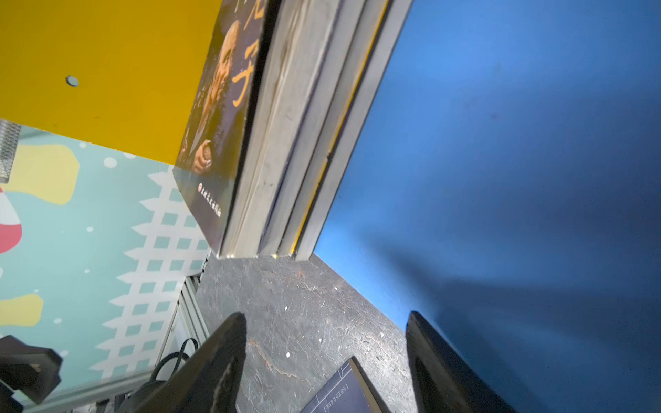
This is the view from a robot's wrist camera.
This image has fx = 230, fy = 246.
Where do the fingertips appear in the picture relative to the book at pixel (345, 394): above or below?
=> Above
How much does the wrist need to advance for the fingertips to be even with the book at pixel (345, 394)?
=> Roughly 7.7 cm
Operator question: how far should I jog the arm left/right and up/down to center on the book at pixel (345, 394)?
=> 2.5 cm right, then 21.6 cm down
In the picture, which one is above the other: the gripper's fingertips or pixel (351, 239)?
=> Pixel (351, 239)
